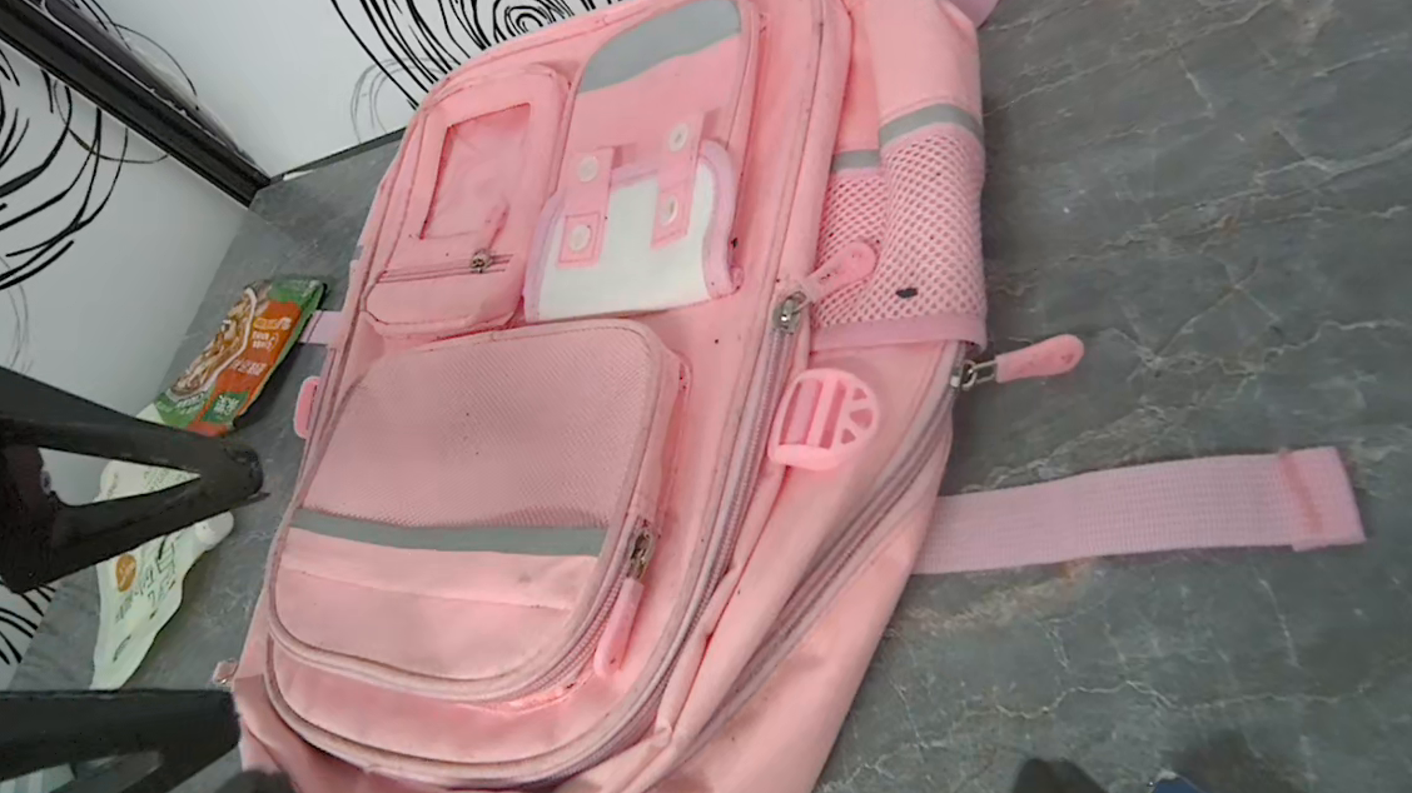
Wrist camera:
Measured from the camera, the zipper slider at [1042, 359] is 287 mm away.
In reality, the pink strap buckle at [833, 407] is 33 mm wide.
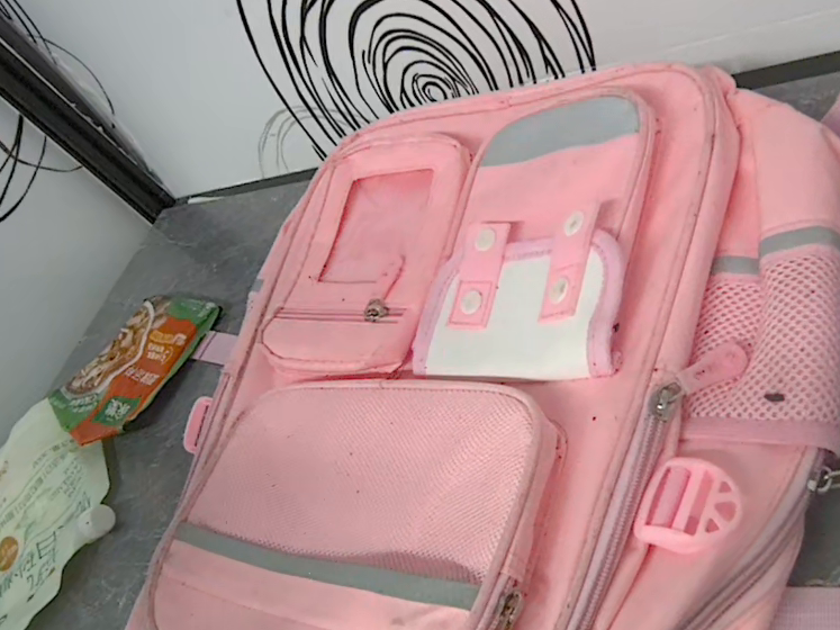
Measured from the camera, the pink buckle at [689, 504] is 277 mm away.
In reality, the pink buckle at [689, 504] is 36 mm wide.
